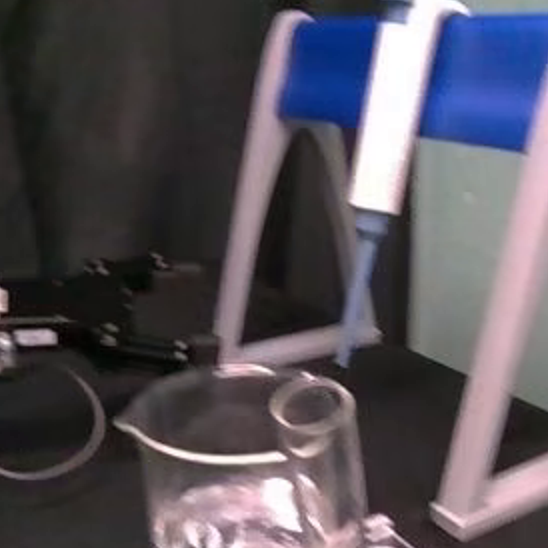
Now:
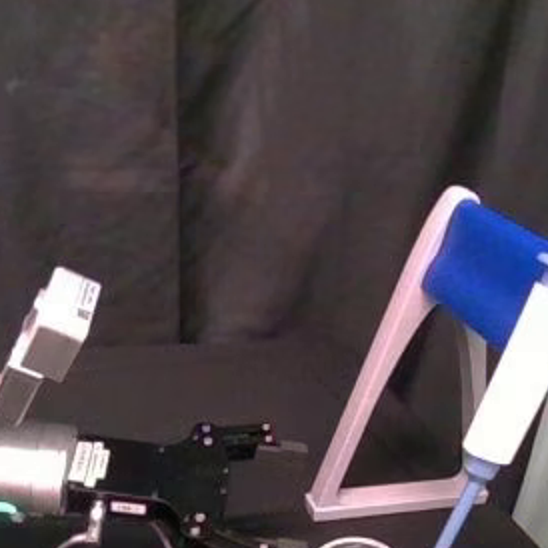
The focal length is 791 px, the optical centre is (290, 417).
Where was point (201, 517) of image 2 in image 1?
[112, 327]
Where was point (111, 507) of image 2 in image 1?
[18, 339]
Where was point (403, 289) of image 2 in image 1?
[259, 123]
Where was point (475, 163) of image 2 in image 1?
hidden
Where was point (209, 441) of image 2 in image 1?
[104, 271]
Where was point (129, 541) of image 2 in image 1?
[40, 422]
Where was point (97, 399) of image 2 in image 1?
out of view
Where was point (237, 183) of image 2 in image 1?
[72, 108]
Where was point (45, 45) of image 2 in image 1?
out of view
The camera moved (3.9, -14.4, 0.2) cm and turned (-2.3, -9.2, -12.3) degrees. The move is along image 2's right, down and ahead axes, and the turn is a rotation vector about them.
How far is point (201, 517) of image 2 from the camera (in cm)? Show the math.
In image 1: (112, 327)
Lens distortion: small
Corrected for the turn = (112, 327) rotated by (2.3, 9.2, 12.3) degrees = (266, 275)
Parallax in y = 275 − 517 = -242 px
Pixels from centre = 275 − 417 = -142 px
Depth = (focal length × move down − pixels from centre × move ahead) / parallax = (791 × (-14.4) − (-142) × 0.2) / (-242) = (-11390.4 − (-28.4)) / (-242) = -11362 / (-242) = 47.0 cm
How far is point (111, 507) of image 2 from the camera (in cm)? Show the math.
In image 1: (18, 339)
Lens distortion: small
Corrected for the turn = (18, 339) rotated by (2.3, 9.2, 12.3) degrees = (177, 269)
Parallax in y = 269 − 507 = -238 px
Pixels from centre = 269 − 417 = -148 px
Depth = (focal length × move down − pixels from centre × move ahead) / parallax = (791 × (-14.4) − (-148) × 0.2) / (-238) = (-11390.4 − (-29.6)) / (-238) = -11360.8 / (-238) = 47.7 cm
